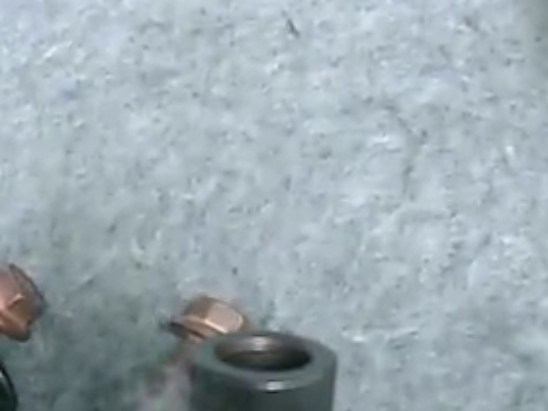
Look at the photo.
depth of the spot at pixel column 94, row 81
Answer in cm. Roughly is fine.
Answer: The depth is 25 centimeters.
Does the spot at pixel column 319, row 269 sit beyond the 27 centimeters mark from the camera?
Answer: No.
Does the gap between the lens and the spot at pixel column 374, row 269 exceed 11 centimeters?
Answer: Yes.
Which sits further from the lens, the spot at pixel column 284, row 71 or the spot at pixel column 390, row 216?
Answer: The spot at pixel column 284, row 71 is further.
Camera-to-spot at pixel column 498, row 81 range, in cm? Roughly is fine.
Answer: The camera is 22 centimeters from the spot at pixel column 498, row 81.
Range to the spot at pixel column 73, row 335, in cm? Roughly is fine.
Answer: That's 21 centimeters.
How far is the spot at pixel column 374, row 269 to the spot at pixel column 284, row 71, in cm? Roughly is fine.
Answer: Looks like 7 centimeters.
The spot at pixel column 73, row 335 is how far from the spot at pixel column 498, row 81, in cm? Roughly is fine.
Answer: They're about 12 centimeters apart.
